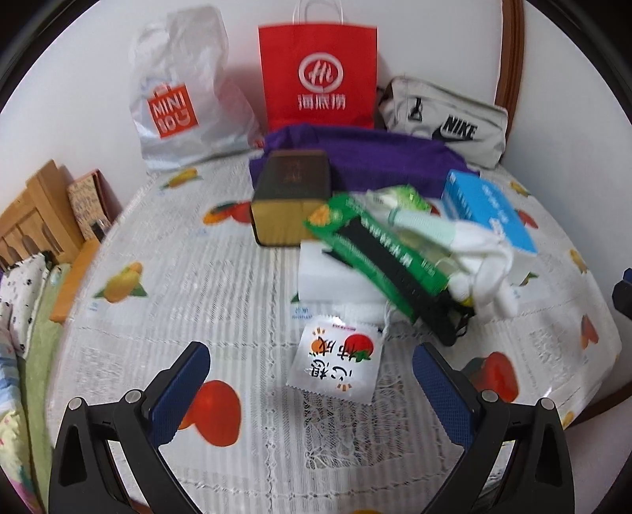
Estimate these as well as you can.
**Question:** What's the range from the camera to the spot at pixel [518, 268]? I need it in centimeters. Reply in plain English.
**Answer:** The spot at pixel [518, 268] is at a depth of 20.1 centimeters.

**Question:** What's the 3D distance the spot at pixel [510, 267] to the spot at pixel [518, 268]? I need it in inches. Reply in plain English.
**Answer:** distance from the spot at pixel [510, 267] to the spot at pixel [518, 268] is roughly 3.4 inches

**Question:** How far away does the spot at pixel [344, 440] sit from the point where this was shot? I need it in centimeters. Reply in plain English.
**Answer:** Relative to the camera, the spot at pixel [344, 440] sits at a depth of 13.9 centimeters.

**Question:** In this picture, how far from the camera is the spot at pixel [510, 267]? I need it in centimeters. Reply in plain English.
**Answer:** Looking through the camera, the spot at pixel [510, 267] is about 15.1 centimeters away.

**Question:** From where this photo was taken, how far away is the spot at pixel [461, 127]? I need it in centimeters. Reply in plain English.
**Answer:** Measured from the camera, the spot at pixel [461, 127] is 39.0 centimeters away.

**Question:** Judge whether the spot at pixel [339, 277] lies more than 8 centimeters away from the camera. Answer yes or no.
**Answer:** Yes.

